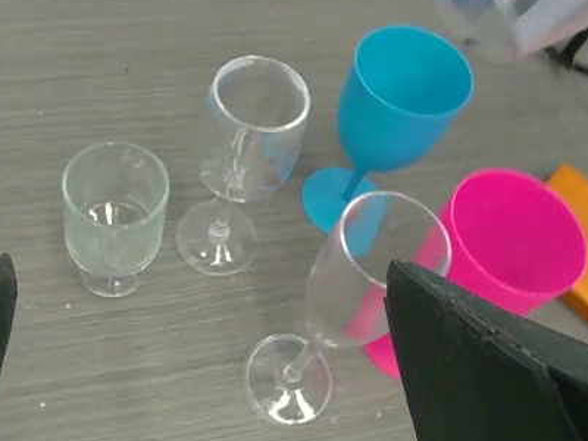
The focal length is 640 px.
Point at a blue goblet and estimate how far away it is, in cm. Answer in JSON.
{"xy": [415, 65], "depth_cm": 46.0}
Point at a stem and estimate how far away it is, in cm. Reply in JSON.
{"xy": [294, 371], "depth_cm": 46.7}
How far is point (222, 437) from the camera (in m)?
0.435
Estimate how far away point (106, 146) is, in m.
0.415
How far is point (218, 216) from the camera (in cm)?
53.1
